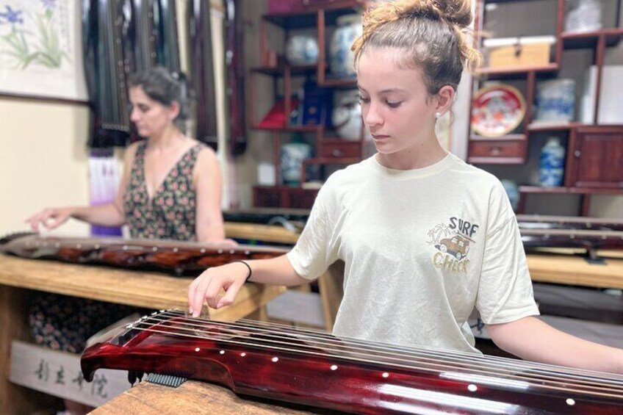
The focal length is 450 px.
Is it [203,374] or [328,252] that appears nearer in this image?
[203,374]

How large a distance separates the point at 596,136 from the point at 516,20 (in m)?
0.90

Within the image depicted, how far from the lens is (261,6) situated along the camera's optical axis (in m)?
3.27

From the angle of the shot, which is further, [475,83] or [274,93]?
[274,93]

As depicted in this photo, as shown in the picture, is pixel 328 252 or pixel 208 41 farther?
pixel 208 41

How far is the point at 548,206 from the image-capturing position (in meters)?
2.78

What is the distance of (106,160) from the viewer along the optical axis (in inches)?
85.7

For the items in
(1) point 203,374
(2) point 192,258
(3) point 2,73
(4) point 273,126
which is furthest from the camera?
(4) point 273,126

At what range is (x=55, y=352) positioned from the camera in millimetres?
1503

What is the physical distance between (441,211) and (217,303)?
448mm

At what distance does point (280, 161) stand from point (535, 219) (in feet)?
5.59

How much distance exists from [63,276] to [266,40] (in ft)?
7.93

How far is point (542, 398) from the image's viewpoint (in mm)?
558

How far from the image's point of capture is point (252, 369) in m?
0.67

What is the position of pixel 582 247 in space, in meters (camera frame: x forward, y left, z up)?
(1.48, -0.88, -0.13)

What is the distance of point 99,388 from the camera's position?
4.61 feet

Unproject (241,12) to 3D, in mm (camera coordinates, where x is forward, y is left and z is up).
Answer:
(3053, 473, 1318)

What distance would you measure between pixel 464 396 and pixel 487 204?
36 centimetres

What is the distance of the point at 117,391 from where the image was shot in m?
1.38

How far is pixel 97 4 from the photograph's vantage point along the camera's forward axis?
2.01 m

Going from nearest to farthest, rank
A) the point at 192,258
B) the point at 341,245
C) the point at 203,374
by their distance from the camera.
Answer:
1. the point at 203,374
2. the point at 341,245
3. the point at 192,258

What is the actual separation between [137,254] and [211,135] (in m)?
1.52

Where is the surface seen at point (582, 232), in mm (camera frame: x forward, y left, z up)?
(1526, -916, -84)
